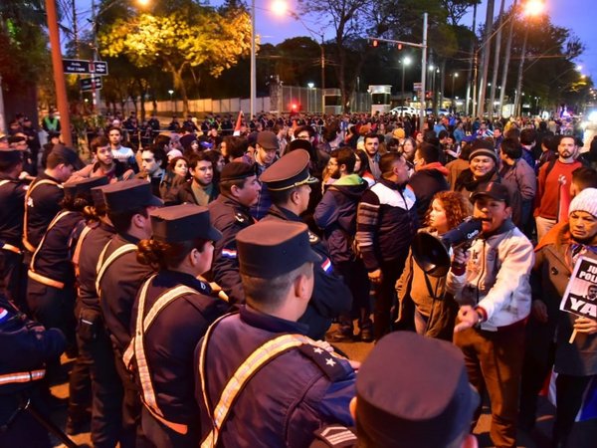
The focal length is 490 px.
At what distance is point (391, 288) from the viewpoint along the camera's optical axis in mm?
4945

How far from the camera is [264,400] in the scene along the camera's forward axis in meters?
1.52

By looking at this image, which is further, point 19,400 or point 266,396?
point 19,400

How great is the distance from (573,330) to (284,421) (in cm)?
246

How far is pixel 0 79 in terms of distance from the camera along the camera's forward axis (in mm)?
15656

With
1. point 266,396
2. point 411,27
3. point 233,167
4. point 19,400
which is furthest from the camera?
point 411,27

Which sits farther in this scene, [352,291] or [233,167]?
[352,291]

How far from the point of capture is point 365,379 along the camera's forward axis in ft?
3.51

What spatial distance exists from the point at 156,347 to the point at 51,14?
9735 mm

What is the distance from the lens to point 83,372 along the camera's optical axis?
12.9 feet

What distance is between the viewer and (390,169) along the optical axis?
4469mm

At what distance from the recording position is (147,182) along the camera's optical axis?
3.14m

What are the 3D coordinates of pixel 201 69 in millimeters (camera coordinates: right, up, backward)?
(-9577, 15274, -48812)

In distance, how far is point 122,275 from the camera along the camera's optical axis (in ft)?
9.14

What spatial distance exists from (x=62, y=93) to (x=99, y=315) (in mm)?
8461

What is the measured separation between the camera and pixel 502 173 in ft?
21.9

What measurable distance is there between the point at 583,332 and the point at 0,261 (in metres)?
4.98

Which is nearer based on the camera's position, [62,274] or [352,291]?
[62,274]

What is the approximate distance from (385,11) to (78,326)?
42396mm

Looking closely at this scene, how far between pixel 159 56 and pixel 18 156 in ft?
94.5

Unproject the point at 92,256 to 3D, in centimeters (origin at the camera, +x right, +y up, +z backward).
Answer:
(-135, -21, -324)

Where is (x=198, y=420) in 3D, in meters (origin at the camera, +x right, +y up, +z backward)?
(-0.49, -0.97, -2.44)

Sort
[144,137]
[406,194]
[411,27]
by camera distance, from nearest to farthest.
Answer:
[406,194] → [144,137] → [411,27]
